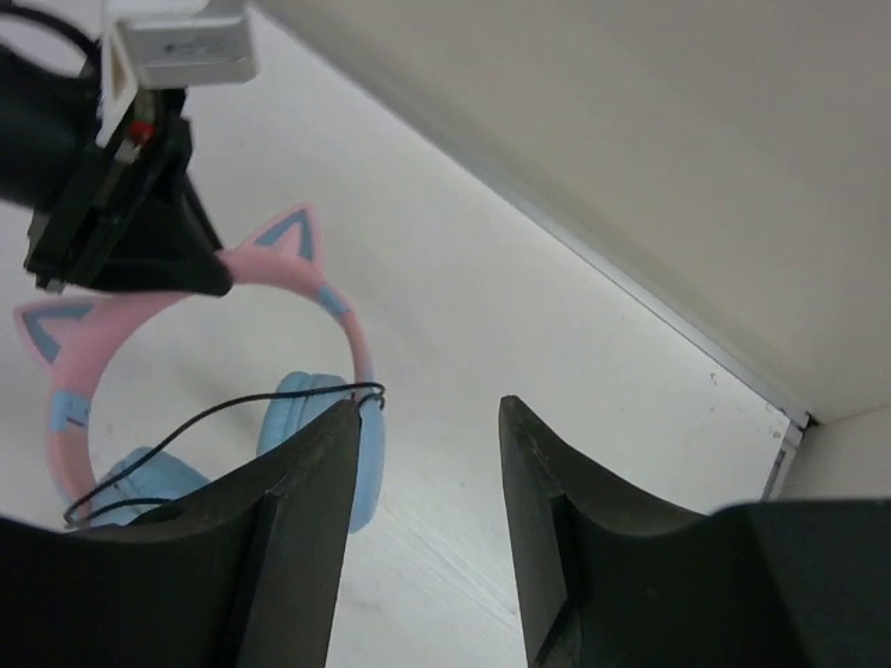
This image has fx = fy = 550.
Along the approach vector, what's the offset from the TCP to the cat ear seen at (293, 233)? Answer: 17.4 centimetres
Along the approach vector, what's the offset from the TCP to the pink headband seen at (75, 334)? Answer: 10.8 centimetres
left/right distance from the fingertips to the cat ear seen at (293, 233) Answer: 8.5 centimetres left
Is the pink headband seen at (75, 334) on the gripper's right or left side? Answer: Left
